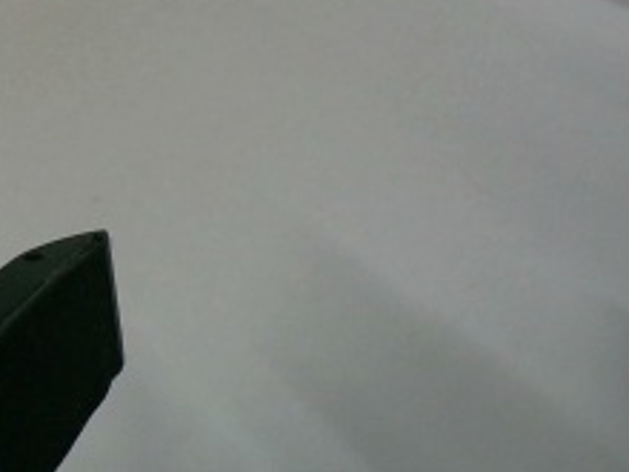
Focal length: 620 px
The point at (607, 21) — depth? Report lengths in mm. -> 153 mm
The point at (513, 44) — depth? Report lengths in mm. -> 157 mm
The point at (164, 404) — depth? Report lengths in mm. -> 133 mm
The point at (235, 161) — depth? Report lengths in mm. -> 163 mm
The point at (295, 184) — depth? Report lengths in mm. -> 154 mm
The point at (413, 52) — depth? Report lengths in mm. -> 165 mm
